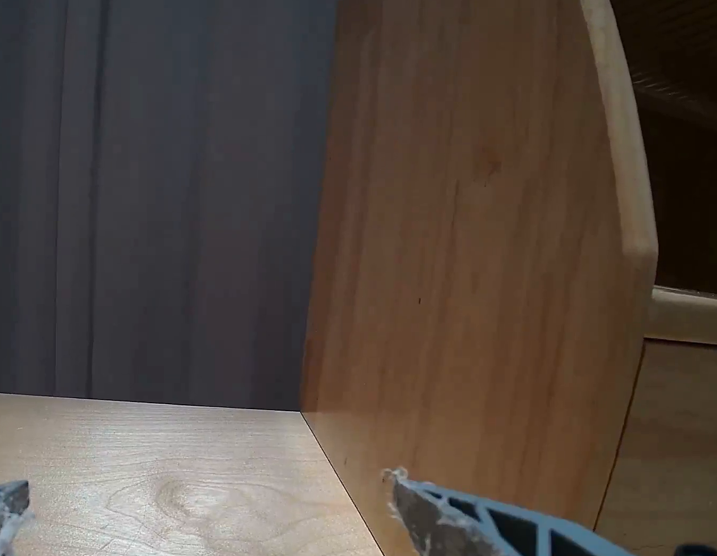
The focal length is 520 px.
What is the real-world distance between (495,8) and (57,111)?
2.832 feet

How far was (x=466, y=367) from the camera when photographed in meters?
0.236

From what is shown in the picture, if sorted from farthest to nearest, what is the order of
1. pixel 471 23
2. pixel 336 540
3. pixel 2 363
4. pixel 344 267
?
pixel 2 363 > pixel 344 267 > pixel 336 540 > pixel 471 23

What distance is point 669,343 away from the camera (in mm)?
168

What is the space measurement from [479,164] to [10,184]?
88.4cm

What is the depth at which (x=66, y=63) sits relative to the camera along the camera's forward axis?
33.24 inches

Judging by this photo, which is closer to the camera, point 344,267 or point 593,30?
point 593,30

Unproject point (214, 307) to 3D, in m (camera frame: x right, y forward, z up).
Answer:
(-0.256, 0.936, -0.048)

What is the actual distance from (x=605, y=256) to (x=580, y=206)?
2.1 cm

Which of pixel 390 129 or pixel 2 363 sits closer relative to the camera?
pixel 390 129

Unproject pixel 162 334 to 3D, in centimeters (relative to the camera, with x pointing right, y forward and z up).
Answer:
(-35.3, 91.2, -9.8)

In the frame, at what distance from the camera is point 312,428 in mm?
463

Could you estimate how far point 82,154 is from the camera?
0.858 metres

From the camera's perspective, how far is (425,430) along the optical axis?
0.863ft

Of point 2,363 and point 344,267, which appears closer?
point 344,267

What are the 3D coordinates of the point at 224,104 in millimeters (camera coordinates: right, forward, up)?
(-230, 932, 318)

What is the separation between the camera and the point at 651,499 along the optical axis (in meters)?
0.177

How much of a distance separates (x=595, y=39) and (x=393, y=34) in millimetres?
202

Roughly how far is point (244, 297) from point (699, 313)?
84.3 centimetres

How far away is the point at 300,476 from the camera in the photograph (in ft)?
1.218

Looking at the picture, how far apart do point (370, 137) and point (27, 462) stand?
0.341 meters

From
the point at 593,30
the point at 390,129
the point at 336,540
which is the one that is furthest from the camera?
the point at 390,129

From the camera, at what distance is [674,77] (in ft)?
1.342
